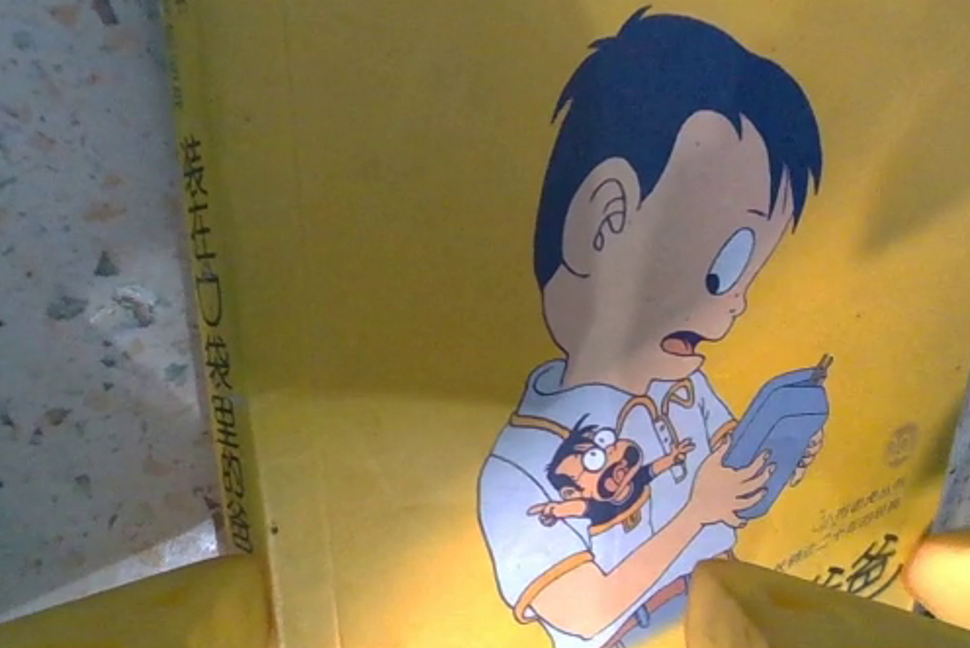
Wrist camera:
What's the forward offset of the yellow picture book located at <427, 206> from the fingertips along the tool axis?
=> 0.018 m.
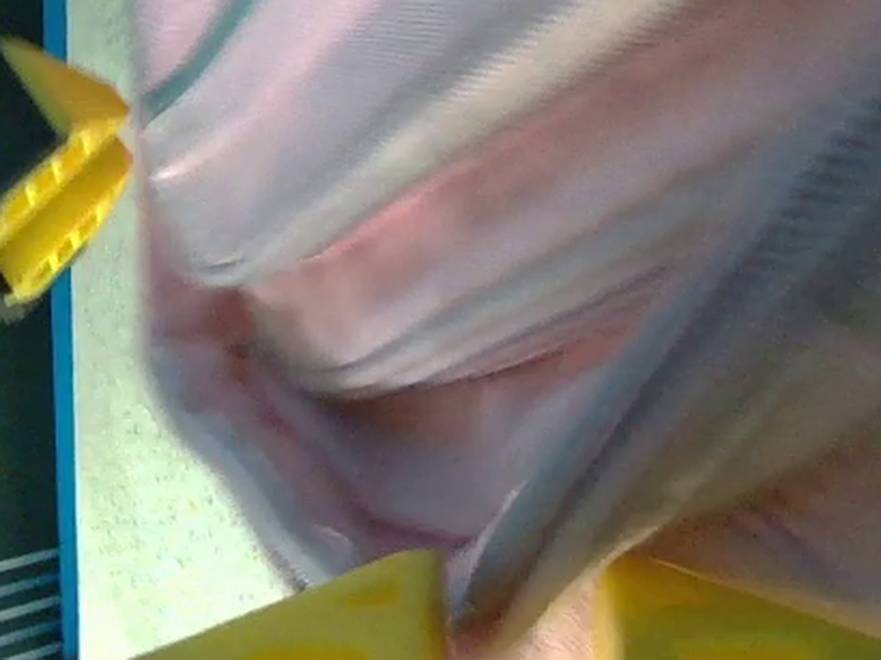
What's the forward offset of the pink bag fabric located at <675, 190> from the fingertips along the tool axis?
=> 0.051 m.
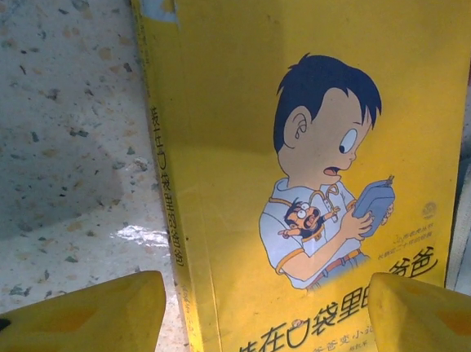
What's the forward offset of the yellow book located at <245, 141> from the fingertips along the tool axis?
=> 0.039 m.
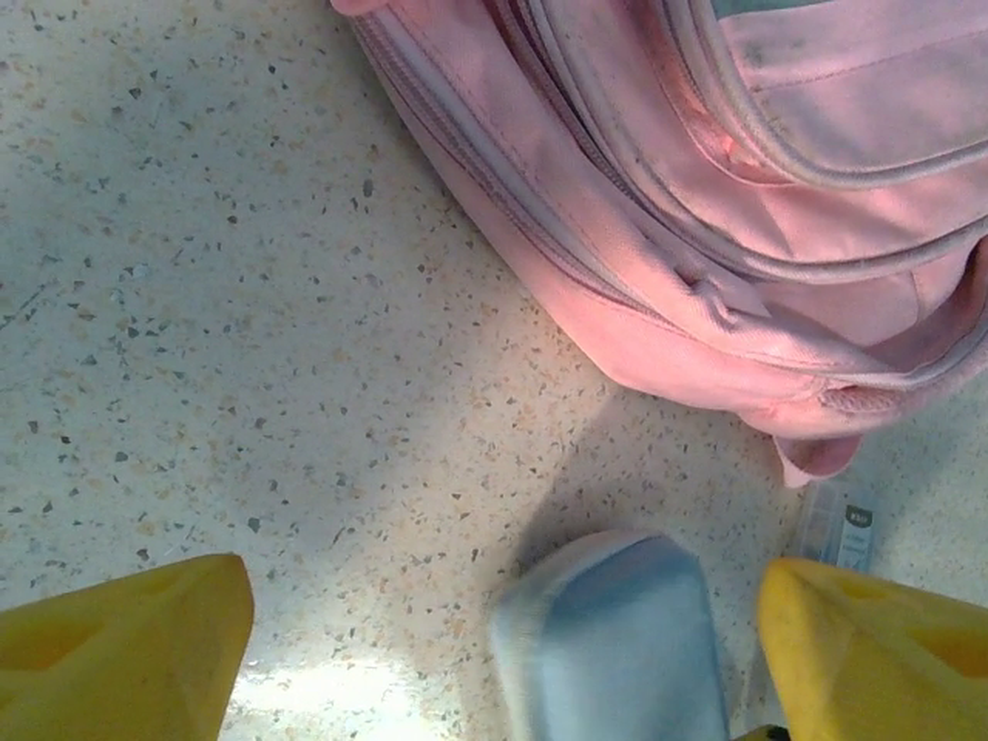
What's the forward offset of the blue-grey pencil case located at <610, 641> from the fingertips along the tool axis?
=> 0.058 m.
